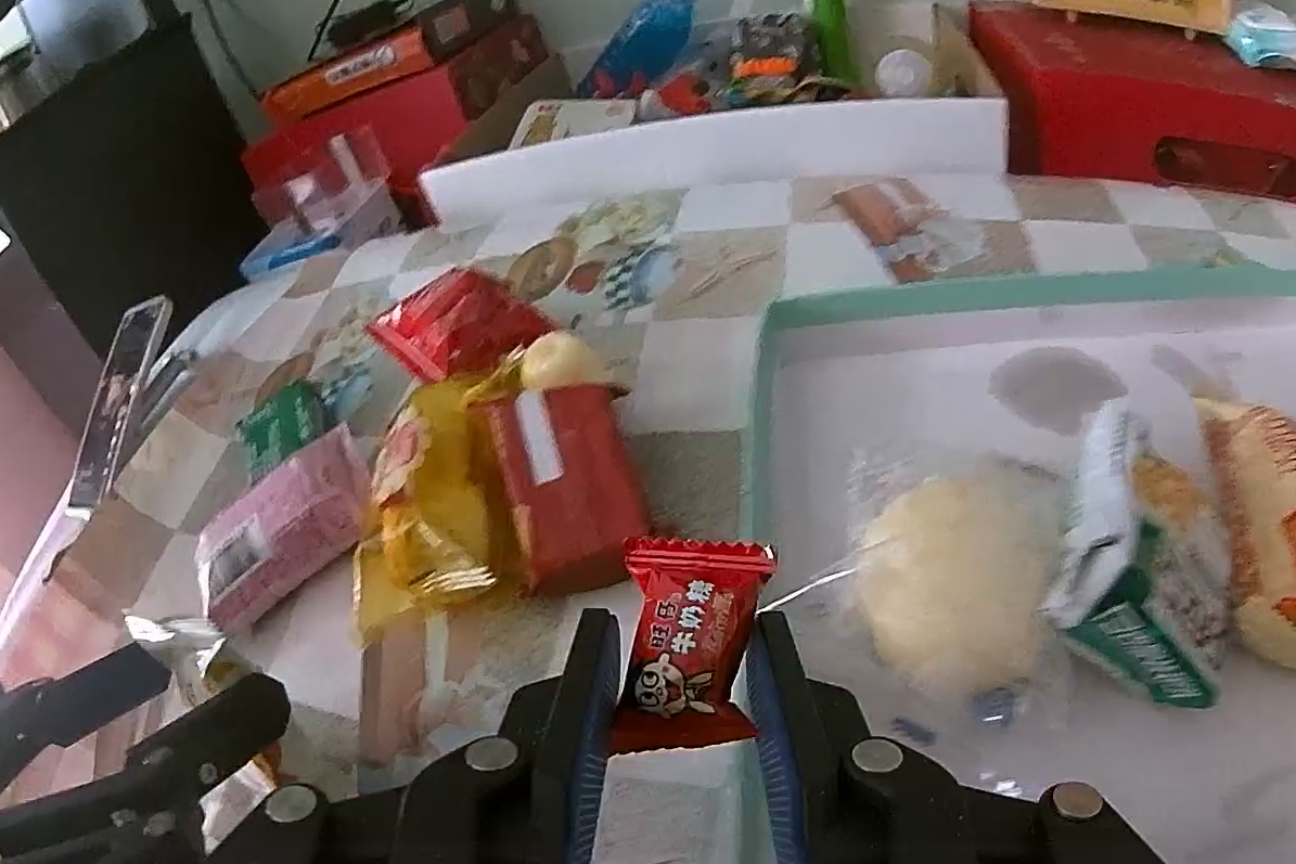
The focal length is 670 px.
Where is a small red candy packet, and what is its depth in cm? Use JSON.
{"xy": [703, 587], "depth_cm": 11.8}
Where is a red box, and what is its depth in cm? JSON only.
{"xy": [1142, 102], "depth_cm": 33.0}
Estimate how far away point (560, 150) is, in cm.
41.0
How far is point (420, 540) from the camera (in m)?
0.20
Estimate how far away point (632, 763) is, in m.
0.18
